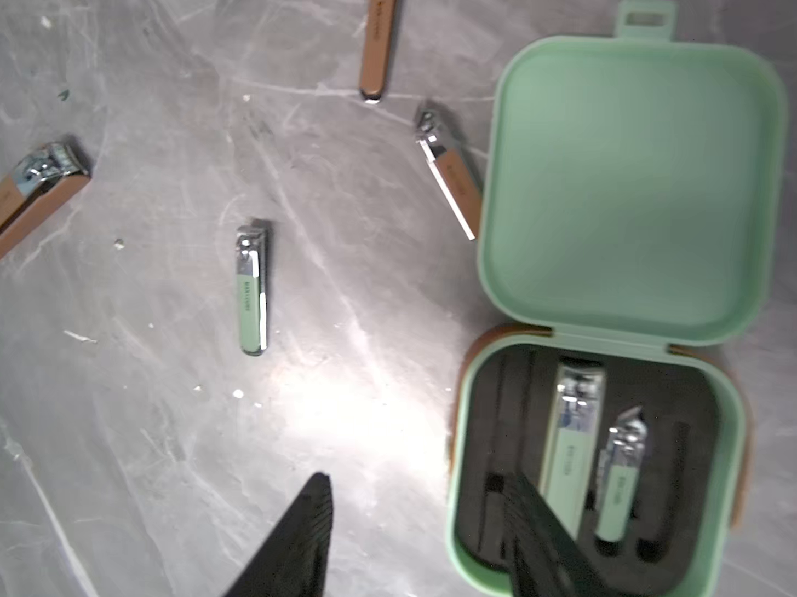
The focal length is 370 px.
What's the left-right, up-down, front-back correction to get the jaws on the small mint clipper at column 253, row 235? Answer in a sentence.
The move that takes the tool tip to the small mint clipper at column 253, row 235, in its own frame, is 6.8 centimeters to the left, 3.1 centimeters up and 10.0 centimeters forward.
